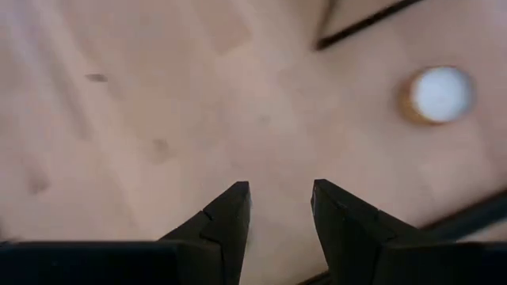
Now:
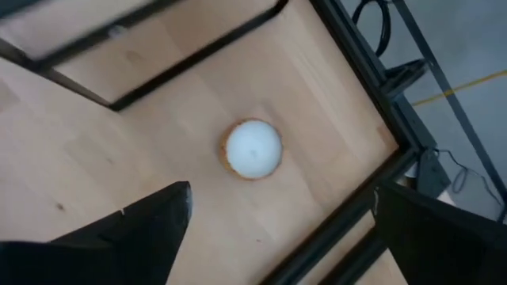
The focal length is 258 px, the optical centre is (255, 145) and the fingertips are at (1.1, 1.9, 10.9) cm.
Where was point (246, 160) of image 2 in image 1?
[434, 102]
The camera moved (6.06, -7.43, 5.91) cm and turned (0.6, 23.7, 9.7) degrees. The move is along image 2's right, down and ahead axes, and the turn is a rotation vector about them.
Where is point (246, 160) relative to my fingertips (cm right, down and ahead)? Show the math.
Match in image 1: (434, 102)
Lens distortion: small
Without the rotation = (434, 102) rotated by (-0.6, -23.7, -9.7) degrees = (298, 95)
Shift in y = 95 − 160 = -65 px
Pixels from centre = 95 − 145 = -50 px
Depth = (focal length × move down − pixels from centre × move ahead) / shift = (258 × (-7.43) − (-50) × 5.91) / (-65) = (-1916.94 − (-295.5)) / (-65) = -1621.44 / (-65) = 24.9 cm
Right of the camera = (x − centre x) × depth / focal length = (246 − 255) × 24.9 / 258 = -0.9 cm
Down from the camera = (y − centre y) × depth / focal length = (160 − 145) × 24.9 / 258 = 1.4 cm
From the fingertips = (right, down, depth) − fingertips = (-0.9, 1.4, 24.9) − (1.1, 1.9, 10.9) = (-2.0, -0.5, 14.0) cm
Between the fingers? no
